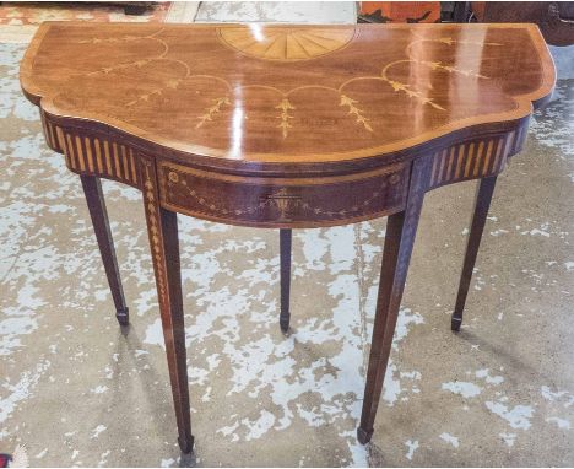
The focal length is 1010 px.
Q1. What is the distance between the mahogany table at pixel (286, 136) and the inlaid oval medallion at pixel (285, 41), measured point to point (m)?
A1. about 0.43 metres

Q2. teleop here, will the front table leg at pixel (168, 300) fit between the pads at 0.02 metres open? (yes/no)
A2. no

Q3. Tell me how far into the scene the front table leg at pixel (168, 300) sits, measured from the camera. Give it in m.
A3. about 1.90 metres

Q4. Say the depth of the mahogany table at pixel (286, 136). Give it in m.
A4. about 1.72 metres

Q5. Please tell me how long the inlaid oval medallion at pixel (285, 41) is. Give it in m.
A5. about 0.26 metres

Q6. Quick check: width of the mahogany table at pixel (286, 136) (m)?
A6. about 0.86 metres

